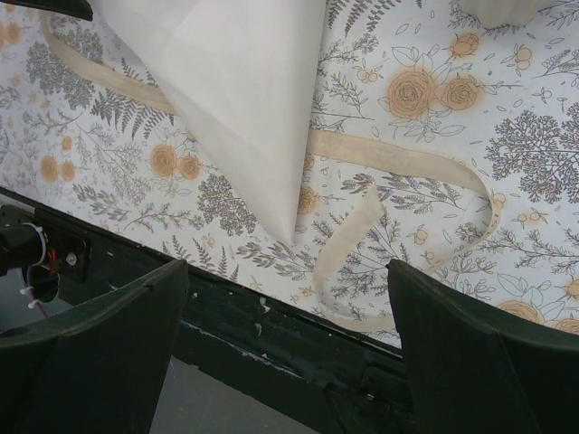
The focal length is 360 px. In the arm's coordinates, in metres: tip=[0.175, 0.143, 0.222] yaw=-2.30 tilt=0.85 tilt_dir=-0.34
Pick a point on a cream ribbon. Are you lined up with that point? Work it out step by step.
Cream ribbon: at (386, 157)
Spot straight below the gripper: (377, 219)
Error right in the image ≈ 0.008 m
Error up in the image ≈ 0.058 m
Image right, in the arm's axes = (cos(yaw), sin(yaw)) = (cos(-2.30), sin(-2.30)) = (-0.666, -0.746)
Image up, in the arm's axes = (-sin(yaw), cos(yaw)) = (0.746, -0.666)
Move = error right × image right + error up × image up = 0.008 × (-0.666, -0.746) + 0.058 × (0.746, -0.666) = (0.038, -0.045) m
Goal = tip + move = (0.175, 0.143) + (0.038, -0.045) = (0.213, 0.098) m
Length of the move = √(0.038² + (-0.045)²) = 0.059 m
Lined up (within 0.02 m)? 0.059 ≥ 0.02, so no
